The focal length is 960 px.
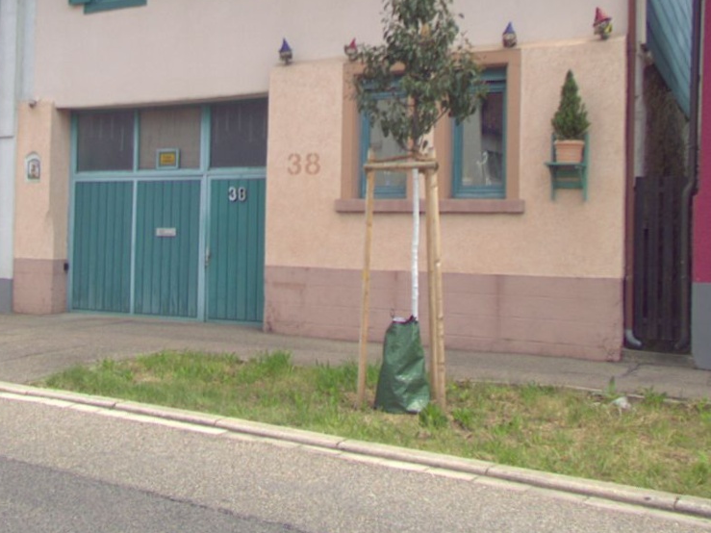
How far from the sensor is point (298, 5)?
1175 centimetres

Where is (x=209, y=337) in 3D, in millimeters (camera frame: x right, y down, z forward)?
(-1694, 792, 11029)

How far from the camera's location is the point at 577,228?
33.6 ft

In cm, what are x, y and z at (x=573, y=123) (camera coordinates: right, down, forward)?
(216, -140, 996)

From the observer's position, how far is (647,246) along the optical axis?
10.2 meters

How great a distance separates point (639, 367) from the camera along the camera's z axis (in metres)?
9.54

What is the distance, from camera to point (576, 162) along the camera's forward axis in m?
10.2

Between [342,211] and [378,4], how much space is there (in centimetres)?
242

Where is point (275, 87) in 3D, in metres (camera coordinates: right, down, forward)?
(-0.99, -2.14, 11.71)

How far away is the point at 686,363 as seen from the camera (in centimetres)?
979

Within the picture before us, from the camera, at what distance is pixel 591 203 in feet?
33.5

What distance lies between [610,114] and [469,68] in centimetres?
328

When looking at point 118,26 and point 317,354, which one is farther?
point 118,26

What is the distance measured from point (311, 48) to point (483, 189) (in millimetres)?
2732

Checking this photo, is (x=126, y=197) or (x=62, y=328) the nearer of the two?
(x=62, y=328)

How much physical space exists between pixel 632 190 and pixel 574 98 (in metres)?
1.07

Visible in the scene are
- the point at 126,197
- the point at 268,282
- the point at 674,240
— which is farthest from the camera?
the point at 126,197

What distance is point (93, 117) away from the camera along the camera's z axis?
13734 millimetres

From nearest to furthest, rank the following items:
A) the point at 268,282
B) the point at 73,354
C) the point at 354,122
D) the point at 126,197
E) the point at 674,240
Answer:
the point at 73,354 < the point at 674,240 < the point at 354,122 < the point at 268,282 < the point at 126,197

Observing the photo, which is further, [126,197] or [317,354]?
[126,197]

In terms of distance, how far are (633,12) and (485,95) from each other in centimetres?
361

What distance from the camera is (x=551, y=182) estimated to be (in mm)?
10348

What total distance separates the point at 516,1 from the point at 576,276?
9.76 feet
